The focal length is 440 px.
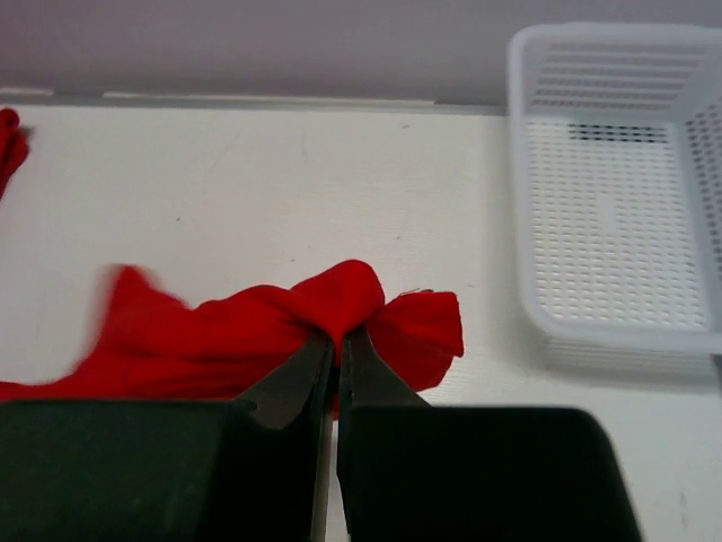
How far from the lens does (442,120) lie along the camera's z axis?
0.56 m

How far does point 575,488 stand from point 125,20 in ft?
2.09

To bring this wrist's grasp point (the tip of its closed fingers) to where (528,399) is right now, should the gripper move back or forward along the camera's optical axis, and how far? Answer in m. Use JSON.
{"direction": "forward", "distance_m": 0.289}

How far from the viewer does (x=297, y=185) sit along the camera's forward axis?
1.762 feet

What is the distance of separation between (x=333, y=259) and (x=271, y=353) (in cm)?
36.3

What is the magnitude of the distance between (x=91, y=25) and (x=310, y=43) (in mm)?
260

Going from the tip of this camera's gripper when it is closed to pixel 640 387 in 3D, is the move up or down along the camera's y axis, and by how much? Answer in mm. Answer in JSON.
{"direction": "down", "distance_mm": 93}

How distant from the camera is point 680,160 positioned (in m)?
0.52

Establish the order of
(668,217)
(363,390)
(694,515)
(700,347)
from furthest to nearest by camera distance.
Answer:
(668,217) → (694,515) → (700,347) → (363,390)

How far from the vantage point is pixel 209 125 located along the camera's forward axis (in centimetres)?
57.6

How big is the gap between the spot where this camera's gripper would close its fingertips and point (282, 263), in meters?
0.36

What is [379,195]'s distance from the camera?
1.728ft

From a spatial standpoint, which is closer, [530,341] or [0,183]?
[530,341]

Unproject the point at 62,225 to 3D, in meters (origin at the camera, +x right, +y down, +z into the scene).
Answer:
(-0.365, -0.064, 0.533)

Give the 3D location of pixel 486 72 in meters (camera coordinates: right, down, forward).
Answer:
(0.153, -0.250, 0.535)

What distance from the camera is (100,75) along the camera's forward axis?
0.59 meters

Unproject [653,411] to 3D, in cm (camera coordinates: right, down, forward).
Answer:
(28.7, 13.1, 42.9)

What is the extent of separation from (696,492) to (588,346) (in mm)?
156

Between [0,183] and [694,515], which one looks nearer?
[694,515]

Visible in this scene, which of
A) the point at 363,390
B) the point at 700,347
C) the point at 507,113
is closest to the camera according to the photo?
the point at 363,390

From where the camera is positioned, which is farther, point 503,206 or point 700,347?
point 503,206

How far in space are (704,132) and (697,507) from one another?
40.2 cm

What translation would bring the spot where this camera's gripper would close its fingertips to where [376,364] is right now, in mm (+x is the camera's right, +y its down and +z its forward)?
(10, 3, -49)

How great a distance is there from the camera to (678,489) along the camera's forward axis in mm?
405

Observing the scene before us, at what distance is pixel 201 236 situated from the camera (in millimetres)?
519

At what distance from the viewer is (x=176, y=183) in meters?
0.55

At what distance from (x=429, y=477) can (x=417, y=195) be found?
510 millimetres
